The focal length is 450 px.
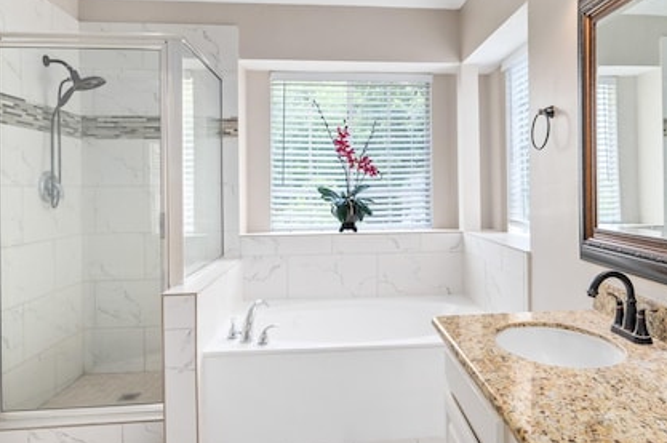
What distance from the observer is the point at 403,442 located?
2231 mm

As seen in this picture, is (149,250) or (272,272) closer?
(149,250)

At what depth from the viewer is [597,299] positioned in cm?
147

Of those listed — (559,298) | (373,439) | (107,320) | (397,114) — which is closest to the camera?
(559,298)

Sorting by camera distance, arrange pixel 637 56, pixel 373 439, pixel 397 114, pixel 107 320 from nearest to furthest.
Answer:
pixel 637 56 → pixel 373 439 → pixel 107 320 → pixel 397 114

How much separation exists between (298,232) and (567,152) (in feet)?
6.70

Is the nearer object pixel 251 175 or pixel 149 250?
pixel 149 250

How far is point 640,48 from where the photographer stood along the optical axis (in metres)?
1.25

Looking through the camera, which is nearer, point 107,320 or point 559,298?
point 559,298

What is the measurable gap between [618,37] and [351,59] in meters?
1.94

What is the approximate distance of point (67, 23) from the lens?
115 inches

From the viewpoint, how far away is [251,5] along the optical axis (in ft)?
9.88

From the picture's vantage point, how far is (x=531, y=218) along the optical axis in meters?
2.03

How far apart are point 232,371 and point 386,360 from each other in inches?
28.7

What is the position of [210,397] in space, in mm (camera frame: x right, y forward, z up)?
(-562, 2272, -818)

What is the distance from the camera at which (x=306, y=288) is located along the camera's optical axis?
125 inches

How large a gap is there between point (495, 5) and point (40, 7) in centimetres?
255

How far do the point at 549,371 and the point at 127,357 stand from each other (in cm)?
247

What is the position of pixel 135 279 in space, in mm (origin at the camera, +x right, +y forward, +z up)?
(-1086, 2695, -310)

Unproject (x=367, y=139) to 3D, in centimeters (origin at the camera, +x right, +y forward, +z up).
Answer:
(27, 339, 62)

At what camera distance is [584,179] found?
5.13ft

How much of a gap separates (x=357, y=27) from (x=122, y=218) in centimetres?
190

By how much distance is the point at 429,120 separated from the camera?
3369 mm
